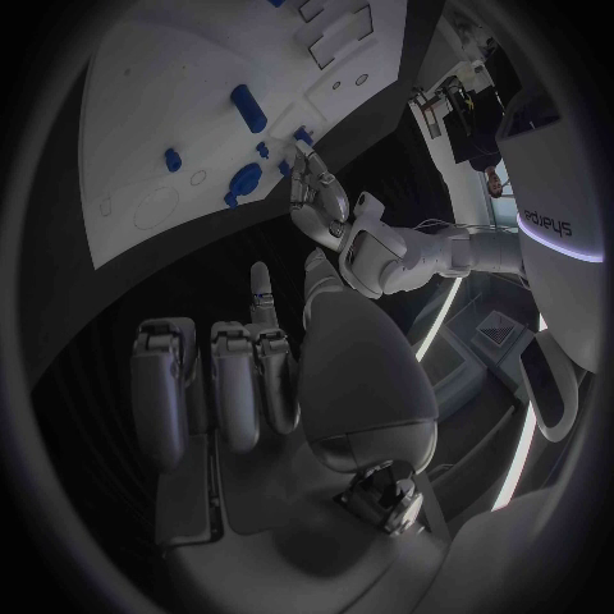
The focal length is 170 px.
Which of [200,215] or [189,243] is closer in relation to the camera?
[200,215]

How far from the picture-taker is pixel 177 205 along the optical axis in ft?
0.595

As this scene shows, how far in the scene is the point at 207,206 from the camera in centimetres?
24.8

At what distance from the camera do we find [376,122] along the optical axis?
1.184 feet

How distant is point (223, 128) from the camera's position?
0.124m

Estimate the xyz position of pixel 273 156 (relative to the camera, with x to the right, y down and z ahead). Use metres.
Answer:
(-0.053, -0.214, 0.258)

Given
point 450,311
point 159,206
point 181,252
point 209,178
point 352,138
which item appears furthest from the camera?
point 450,311

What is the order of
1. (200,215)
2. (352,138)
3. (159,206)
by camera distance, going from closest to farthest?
(159,206), (200,215), (352,138)

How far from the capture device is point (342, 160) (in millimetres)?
555

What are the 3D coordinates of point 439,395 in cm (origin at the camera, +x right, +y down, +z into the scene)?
(165.1, 86.6, 159.3)

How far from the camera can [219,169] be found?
0.190 m

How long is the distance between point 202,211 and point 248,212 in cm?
19.8

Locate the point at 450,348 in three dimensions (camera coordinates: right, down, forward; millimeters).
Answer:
(2049, 465, 1841)

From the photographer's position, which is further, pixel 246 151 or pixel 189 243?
pixel 189 243

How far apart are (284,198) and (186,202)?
40.5cm

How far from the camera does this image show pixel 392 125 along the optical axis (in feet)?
1.470

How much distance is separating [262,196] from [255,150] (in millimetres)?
189

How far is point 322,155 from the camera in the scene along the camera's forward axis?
0.405 m

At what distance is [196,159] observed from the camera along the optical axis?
0.441 ft

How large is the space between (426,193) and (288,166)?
5.207ft

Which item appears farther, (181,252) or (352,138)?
(352,138)

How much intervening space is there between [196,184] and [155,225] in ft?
0.242

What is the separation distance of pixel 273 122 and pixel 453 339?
2874 mm
